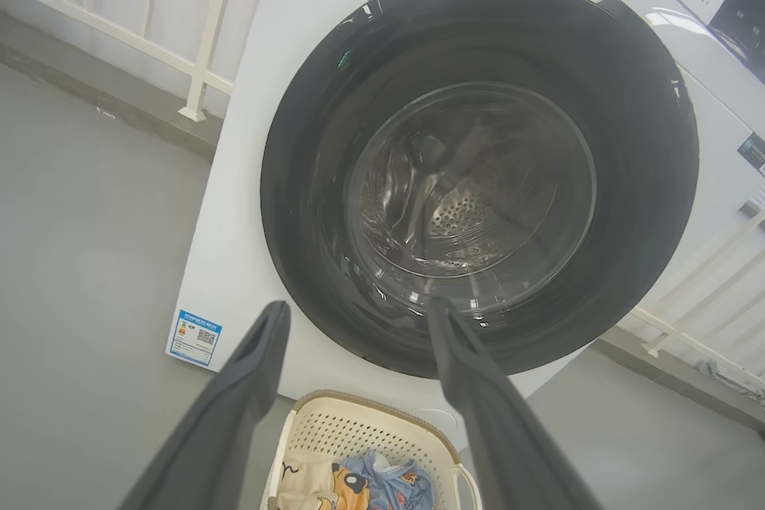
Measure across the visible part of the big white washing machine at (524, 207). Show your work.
True span: about 57.9 cm
Edges: (224, 124), (690, 253)
Apparent span = sqrt((690 - 224)^2 + (253 - 124)^2) = 484 px
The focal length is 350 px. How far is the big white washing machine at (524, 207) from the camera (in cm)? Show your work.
Depth = focal length * true span / apparent span = 350 * 57.9 / 484 = 41.9 cm
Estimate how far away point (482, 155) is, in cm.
42.0
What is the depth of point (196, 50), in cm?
100.7
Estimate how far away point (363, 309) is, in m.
0.455
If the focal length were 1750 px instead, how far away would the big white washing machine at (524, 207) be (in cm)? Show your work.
Depth = focal length * true span / apparent span = 1750 * 57.9 / 484 = 209.3 cm
